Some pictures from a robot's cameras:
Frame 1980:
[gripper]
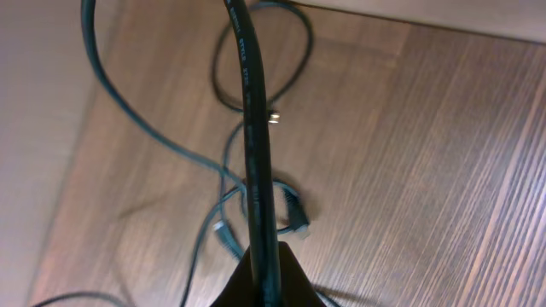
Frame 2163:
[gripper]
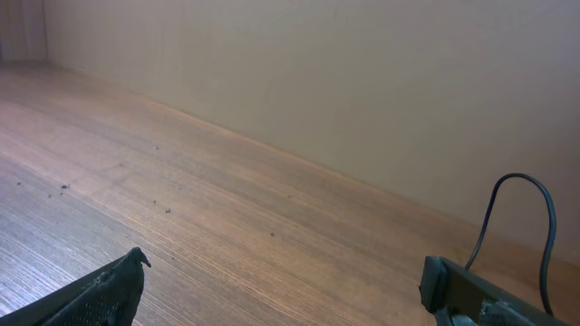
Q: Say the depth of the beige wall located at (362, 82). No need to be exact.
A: 570 millimetres.
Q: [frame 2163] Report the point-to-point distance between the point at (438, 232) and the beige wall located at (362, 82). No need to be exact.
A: 306 millimetres.
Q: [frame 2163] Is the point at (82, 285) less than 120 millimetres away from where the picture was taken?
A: Yep.
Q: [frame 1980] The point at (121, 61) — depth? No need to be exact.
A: 394 millimetres.
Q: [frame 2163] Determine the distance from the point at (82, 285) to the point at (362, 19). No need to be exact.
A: 583 millimetres.
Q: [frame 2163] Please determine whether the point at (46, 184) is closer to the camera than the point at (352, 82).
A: Yep.
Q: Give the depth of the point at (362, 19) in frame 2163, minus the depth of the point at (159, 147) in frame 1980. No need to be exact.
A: 175 millimetres.
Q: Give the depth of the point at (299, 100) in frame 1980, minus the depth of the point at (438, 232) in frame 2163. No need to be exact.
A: -202 millimetres.
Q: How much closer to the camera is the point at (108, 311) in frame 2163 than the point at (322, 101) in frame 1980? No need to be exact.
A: 223 millimetres.
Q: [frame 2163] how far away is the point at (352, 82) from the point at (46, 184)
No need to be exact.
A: 521 millimetres.
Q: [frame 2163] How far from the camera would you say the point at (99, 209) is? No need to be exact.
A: 366 millimetres.
